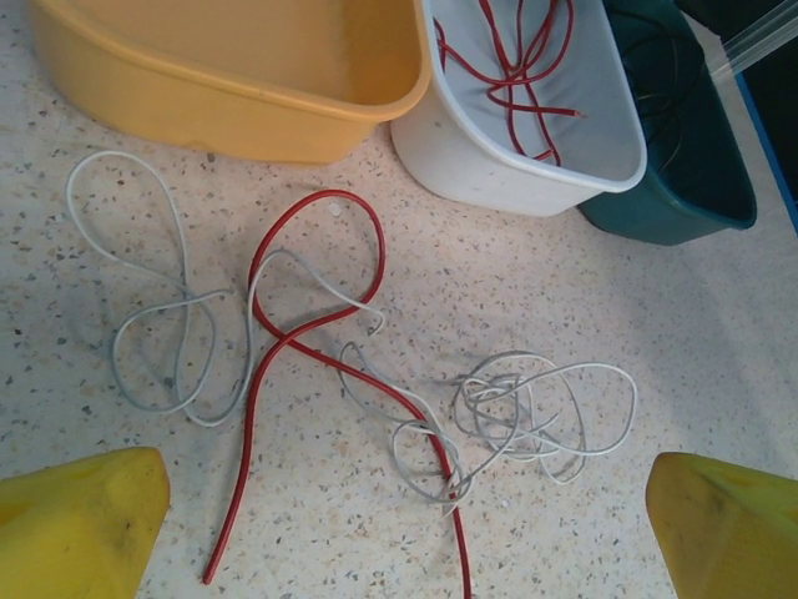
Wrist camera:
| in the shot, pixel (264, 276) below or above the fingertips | above |
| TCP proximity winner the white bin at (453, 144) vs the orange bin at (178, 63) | orange bin |
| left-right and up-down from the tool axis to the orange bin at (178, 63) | 7.5 cm left, 7.0 cm up |
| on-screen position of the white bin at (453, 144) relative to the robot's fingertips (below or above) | above |
